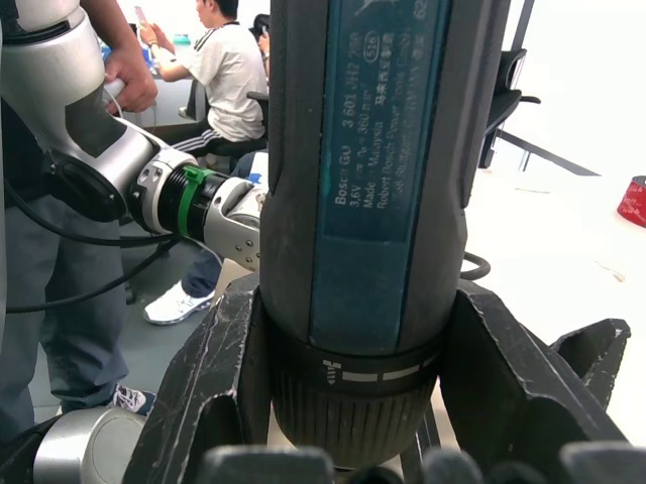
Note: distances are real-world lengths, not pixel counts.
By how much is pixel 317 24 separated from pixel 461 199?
0.03m

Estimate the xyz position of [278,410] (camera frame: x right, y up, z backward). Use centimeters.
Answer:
(-1.0, -3.8, -8.8)

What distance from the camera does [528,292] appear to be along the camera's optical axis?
37.2 cm

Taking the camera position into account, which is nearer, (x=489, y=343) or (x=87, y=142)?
(x=489, y=343)

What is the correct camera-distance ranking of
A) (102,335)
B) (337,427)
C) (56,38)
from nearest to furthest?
(337,427)
(56,38)
(102,335)

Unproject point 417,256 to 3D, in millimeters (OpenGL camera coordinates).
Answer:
(15, -3, -62)

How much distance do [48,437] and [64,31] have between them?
0.28 m

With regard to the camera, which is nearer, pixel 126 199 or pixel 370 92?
pixel 370 92

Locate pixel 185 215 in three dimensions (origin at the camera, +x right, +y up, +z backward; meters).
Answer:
(-0.097, 0.016, -0.276)

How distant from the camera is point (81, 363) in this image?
815 mm

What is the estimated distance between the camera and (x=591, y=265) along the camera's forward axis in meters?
0.43

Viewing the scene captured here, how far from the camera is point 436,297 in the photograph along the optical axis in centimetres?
6.7

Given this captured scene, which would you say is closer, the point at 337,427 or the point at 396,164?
the point at 396,164

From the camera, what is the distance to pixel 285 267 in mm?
66

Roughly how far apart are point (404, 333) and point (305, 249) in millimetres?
22

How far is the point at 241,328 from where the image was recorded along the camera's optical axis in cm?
6.4

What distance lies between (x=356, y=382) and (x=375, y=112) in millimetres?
47

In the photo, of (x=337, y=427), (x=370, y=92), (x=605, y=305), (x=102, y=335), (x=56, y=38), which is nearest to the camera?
(x=370, y=92)

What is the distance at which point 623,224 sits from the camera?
21.45 inches

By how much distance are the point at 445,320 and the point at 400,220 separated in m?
0.02

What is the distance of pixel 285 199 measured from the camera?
0.06 meters

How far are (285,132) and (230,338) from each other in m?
0.03

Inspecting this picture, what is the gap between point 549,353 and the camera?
0.06m
